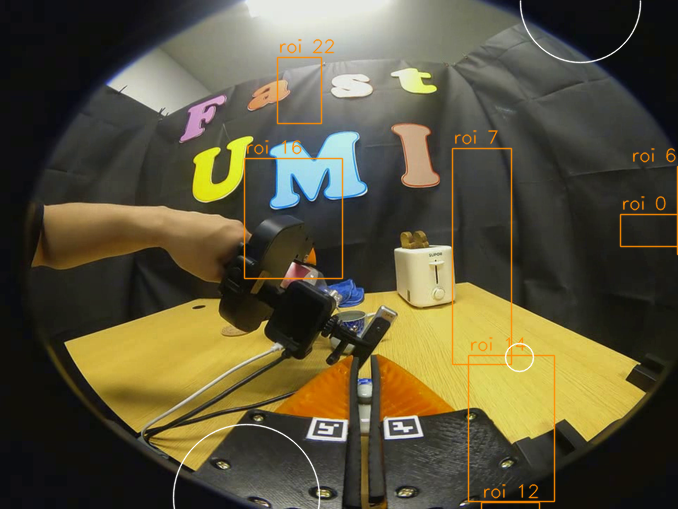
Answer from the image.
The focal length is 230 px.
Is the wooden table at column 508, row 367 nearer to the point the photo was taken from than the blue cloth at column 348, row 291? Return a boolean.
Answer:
True
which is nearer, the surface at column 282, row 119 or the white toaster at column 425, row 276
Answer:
The white toaster at column 425, row 276
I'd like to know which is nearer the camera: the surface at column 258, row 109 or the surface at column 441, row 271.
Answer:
The surface at column 441, row 271
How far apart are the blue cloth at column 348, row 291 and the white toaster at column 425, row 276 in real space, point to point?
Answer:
24.5 centimetres
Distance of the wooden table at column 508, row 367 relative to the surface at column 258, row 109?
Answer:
128.3 centimetres
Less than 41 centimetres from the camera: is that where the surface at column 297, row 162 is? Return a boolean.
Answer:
False
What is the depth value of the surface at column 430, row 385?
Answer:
20.8 centimetres
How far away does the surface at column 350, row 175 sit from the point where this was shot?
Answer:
75.7 centimetres
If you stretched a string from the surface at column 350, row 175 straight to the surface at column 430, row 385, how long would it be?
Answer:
74.1 centimetres
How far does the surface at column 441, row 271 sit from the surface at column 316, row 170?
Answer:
57.9 centimetres
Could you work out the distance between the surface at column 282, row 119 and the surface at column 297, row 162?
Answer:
28.8 centimetres
